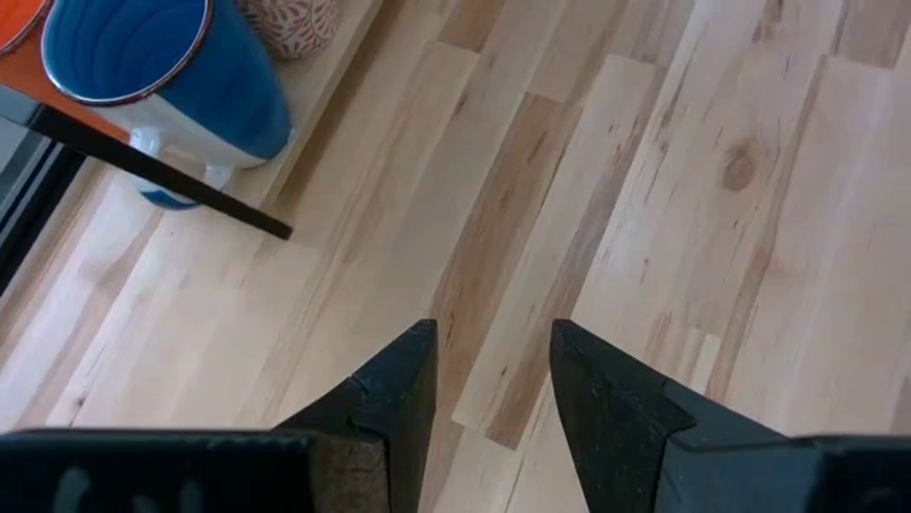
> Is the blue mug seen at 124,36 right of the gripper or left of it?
Looks like left.
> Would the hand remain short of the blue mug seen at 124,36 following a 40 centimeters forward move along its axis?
no
